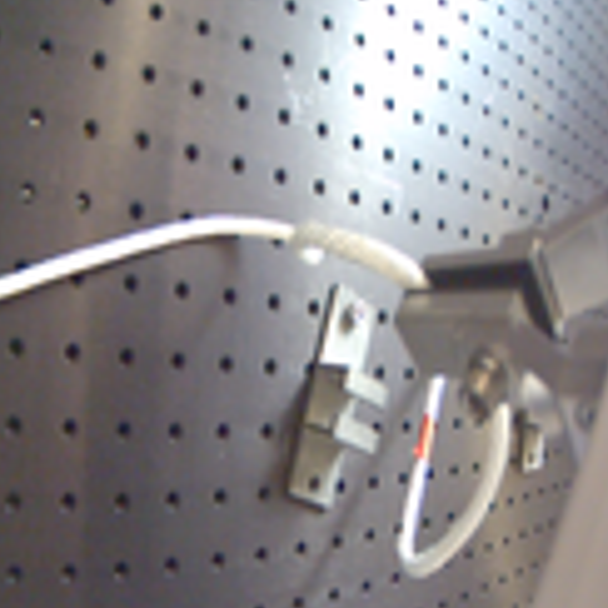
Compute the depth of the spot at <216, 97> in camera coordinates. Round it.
around 25 centimetres

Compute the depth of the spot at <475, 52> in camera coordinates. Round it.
around 36 centimetres

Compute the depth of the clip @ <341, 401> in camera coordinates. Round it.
around 27 centimetres

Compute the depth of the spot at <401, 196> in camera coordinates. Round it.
around 31 centimetres

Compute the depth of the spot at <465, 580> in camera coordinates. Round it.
around 35 centimetres

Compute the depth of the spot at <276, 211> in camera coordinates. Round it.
around 27 centimetres

